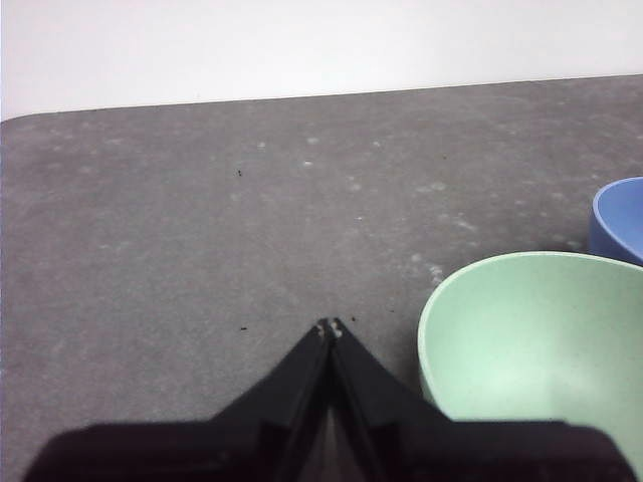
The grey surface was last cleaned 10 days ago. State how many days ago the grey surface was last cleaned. The grey surface was last cleaned 10 days ago.
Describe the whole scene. A dark grey, speckled surface fills most of the view, with a plain white background behind it. A pale green bowl sits at the lower right, and part of a blue bowl shows behind it at the right edge. A dark, blurry gripper reaches in from the bottom.
Length of the straight line joining the green bowl near column 532, row 351 and the spot at pixel column 96, row 98? Use a full sentence. Going straight from the green bowl near column 532, row 351 to the spot at pixel column 96, row 98 covers 73.6cm.
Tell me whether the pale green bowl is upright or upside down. The pale green bowl is upright, with its opening facing up.
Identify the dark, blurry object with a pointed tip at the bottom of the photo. It is the gripper that the camera is mounted with.
